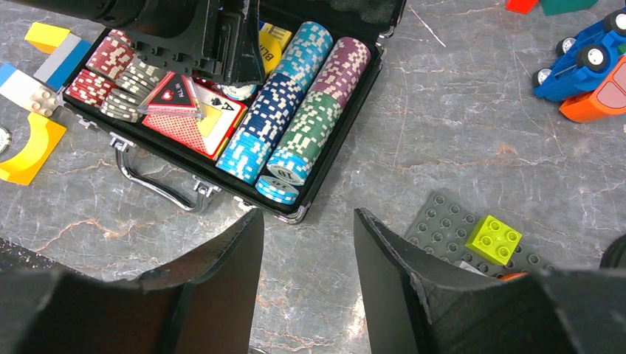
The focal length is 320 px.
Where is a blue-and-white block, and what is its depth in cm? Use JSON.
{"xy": [53, 74], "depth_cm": 34.7}
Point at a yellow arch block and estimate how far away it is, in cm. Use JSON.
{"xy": [20, 169], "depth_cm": 33.6}
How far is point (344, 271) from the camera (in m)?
0.304
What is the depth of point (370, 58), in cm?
32.4
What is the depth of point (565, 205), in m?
0.307
